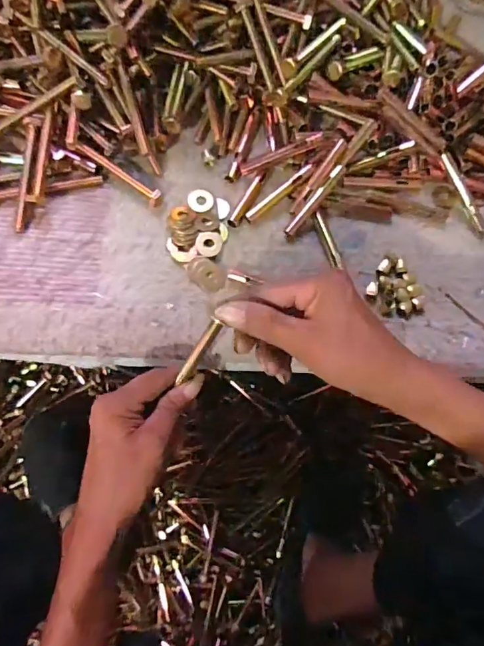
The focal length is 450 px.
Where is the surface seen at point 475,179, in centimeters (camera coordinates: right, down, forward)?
(24.4, -14.9, 46.7)

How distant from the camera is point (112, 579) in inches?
12.31

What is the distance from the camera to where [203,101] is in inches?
18.19

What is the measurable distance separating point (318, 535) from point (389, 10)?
0.690 metres

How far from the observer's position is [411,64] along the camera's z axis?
1.552ft

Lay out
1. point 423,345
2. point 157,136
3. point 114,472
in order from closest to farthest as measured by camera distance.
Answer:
point 114,472 < point 423,345 < point 157,136

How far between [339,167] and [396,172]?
0.244 ft

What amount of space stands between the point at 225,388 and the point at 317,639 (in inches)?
15.50

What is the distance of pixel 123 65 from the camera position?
0.427m

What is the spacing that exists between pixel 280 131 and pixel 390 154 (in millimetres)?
114

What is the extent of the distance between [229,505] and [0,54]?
2.039 feet

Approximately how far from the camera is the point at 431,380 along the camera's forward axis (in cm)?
28.2

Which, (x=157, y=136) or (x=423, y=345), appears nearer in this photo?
(x=423, y=345)

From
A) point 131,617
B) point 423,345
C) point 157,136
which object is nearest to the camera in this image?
point 423,345

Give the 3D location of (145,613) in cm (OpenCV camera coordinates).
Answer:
(-14.7, 44.3, 67.0)

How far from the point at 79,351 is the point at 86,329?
0.82 inches

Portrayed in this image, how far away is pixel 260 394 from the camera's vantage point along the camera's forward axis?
0.701m

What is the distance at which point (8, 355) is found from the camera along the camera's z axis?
39.6cm

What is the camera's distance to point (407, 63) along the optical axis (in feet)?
1.560

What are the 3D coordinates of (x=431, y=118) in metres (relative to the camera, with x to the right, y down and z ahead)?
(0.190, -0.204, 0.450)

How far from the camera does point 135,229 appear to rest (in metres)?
0.431

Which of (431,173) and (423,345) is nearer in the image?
(423,345)
